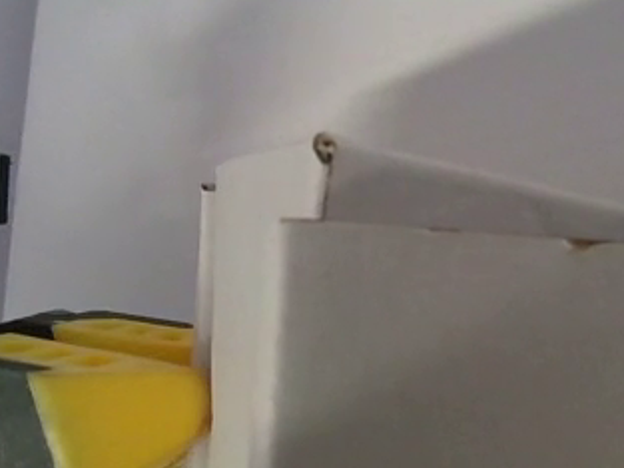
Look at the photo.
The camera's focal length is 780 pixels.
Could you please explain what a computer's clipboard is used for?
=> It temporarily holds copied or cut content so that it can be pasted somewhere else.
What's the distance between the box at [477, 443] and the point at [150, 375]? (in millimeters) Reply in plain English.
=> It comes to 129 millimetres.
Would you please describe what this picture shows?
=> A close-up view shows a white cardboard box with folded edges in front of a pale wall, with yellow and dark gripper fingers at the lower left.
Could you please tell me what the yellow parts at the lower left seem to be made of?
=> They seem to be made of a soft, flexible material such as rubber or plastic.
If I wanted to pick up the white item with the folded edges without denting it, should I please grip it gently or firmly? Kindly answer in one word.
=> Gently
